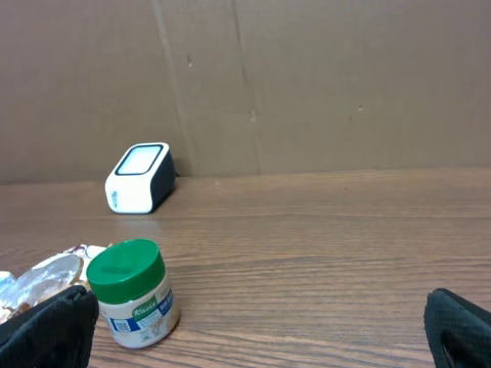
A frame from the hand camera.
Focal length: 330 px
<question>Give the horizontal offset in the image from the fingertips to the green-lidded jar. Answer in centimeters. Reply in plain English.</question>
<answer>Best guess: 12.5 centimetres left.</answer>
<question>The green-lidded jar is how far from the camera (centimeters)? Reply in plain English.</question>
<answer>28.9 centimetres or so.</answer>
